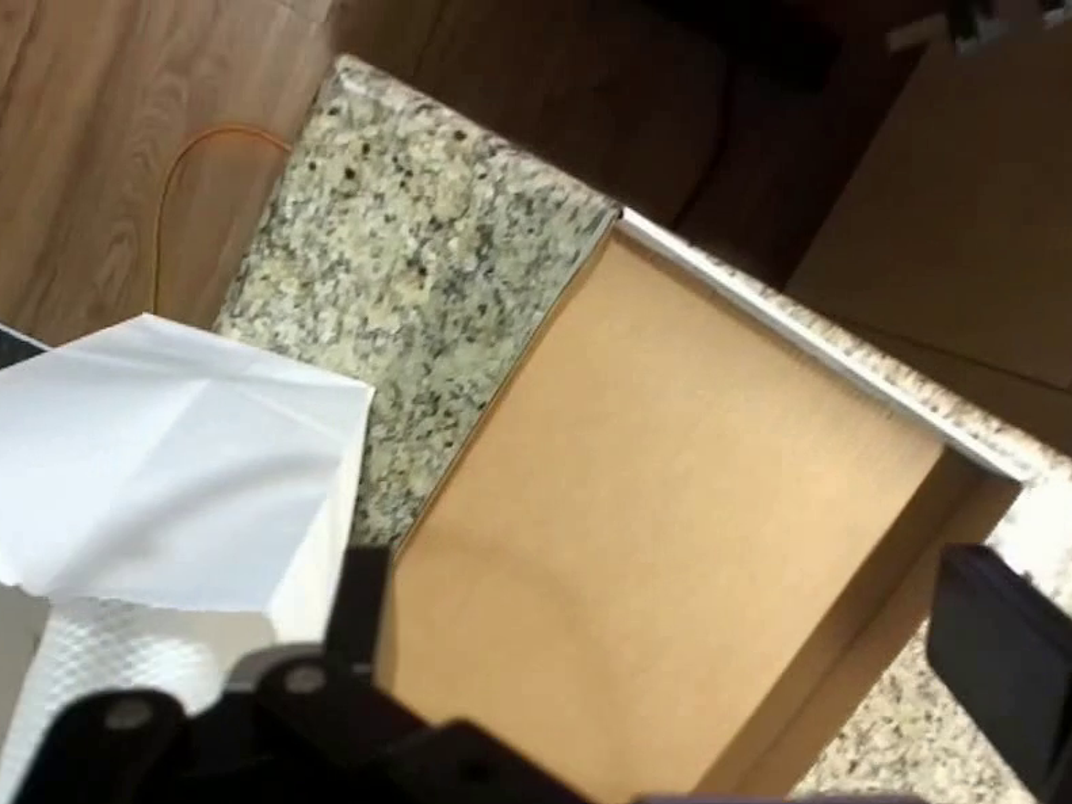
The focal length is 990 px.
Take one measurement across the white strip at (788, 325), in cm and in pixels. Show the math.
Actual span ≈ 32.2 cm
Edge pixels: (622, 216), (1025, 480)
Apparent span = sqrt((1025 - 622)^2 + (480 - 216)^2) = 482 px
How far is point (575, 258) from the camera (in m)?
0.608
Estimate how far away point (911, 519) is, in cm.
68.0
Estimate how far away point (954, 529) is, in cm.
68.3
